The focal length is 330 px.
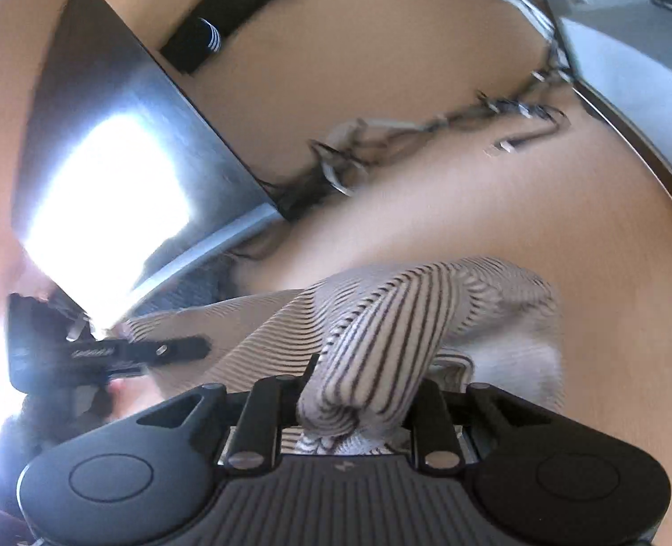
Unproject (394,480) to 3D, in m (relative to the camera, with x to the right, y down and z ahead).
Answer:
(0.010, 0.036, 0.049)

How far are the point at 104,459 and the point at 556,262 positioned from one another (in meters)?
0.32

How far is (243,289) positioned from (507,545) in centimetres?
53.2

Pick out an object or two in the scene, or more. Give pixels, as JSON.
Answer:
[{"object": "striped garment", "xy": [384, 312]}, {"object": "wooden table", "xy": [540, 196]}, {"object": "dark monitor", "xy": [117, 129]}]

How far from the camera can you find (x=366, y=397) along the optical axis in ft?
0.26

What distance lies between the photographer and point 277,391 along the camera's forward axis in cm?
8.7

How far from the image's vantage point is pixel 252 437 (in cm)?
6.3

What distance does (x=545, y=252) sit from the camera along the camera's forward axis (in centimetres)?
26.1

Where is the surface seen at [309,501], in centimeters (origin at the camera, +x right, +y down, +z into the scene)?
(-0.5, 3.7, 4.5)

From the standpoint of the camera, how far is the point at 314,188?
526 mm

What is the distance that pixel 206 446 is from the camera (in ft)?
0.20

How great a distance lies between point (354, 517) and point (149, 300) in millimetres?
634

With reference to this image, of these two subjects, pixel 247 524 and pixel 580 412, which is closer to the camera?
pixel 247 524

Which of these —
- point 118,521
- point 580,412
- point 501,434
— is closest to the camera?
point 118,521

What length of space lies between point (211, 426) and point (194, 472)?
0.068ft

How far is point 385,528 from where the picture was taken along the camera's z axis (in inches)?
1.54

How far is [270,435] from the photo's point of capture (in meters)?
0.06

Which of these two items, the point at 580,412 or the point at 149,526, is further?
the point at 580,412
